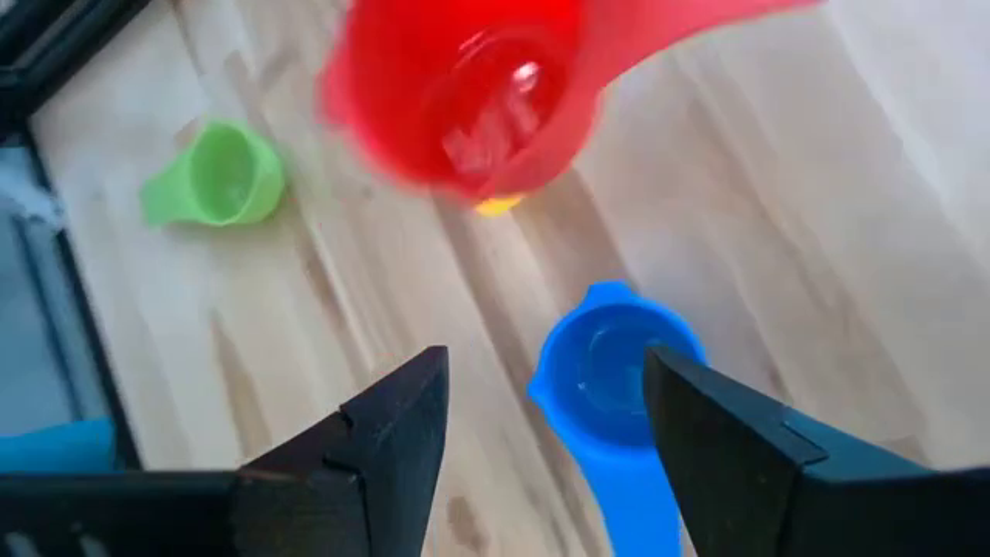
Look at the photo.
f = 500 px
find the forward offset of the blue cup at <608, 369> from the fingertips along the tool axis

That'd be 13.8 cm.

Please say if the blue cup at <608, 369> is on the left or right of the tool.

Right!

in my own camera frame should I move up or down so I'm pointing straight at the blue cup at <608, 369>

I'd say down.

